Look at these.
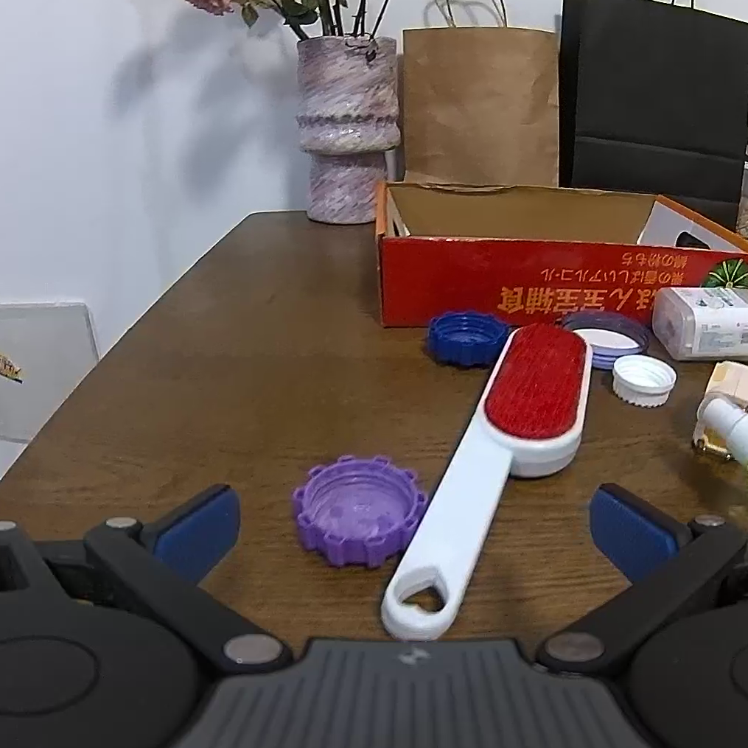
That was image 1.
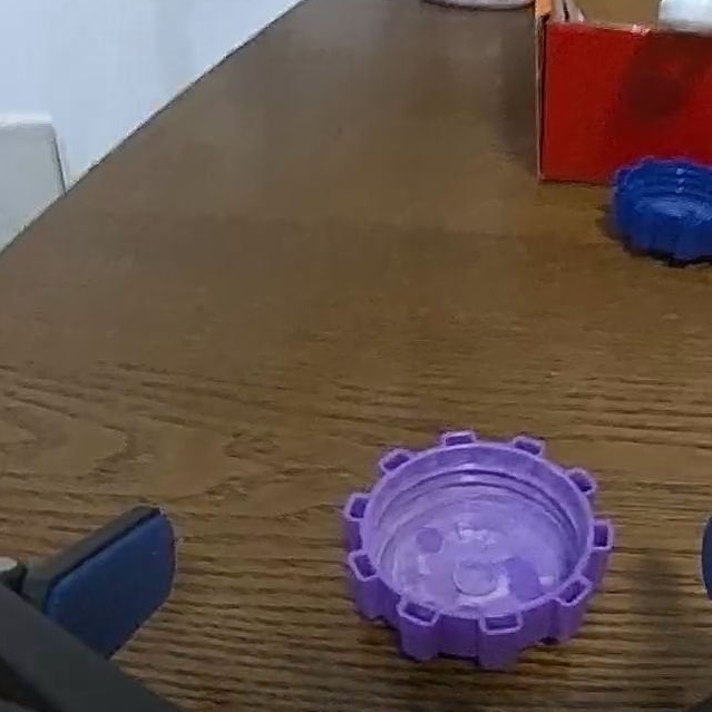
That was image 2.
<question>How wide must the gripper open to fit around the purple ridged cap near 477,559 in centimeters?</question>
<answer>Side to side, the width of the purple ridged cap near 477,559 is about 5.3cm.</answer>
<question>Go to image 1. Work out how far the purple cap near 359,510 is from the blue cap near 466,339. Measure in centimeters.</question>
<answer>The direct distance between the purple cap near 359,510 and the blue cap near 466,339 works out to 17.4cm.</answer>
